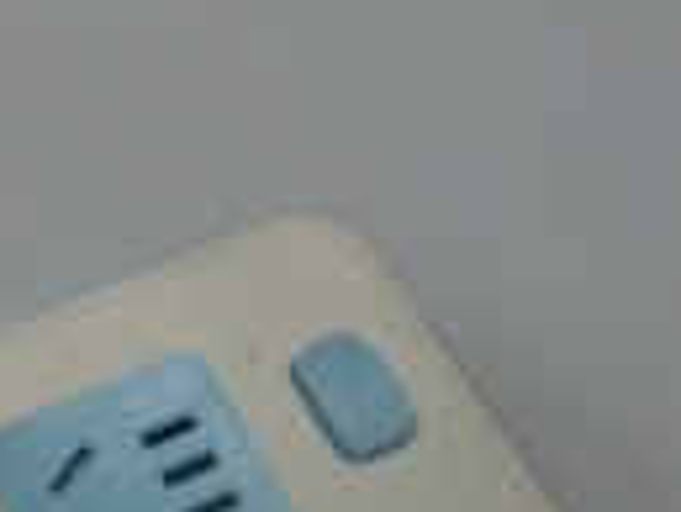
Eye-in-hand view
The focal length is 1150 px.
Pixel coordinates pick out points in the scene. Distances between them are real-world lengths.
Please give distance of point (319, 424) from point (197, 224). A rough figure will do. approximately 6 cm
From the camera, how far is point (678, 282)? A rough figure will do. approximately 21 cm
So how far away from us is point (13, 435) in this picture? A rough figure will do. approximately 15 cm
